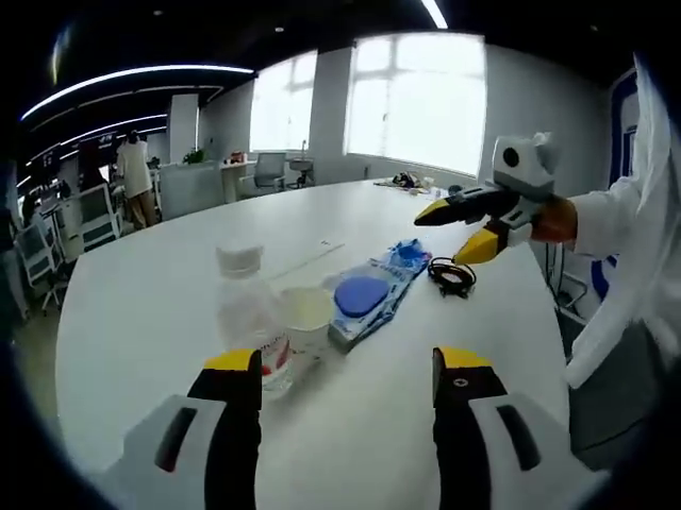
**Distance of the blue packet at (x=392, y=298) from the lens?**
0.369m

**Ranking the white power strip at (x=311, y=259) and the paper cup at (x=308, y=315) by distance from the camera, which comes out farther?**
the white power strip

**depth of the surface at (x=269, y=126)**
3.488m

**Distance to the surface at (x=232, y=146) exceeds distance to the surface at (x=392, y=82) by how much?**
2.124m

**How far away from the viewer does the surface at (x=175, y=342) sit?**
0.229m

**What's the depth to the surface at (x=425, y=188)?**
1.656m

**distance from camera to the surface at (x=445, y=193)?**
1.616m

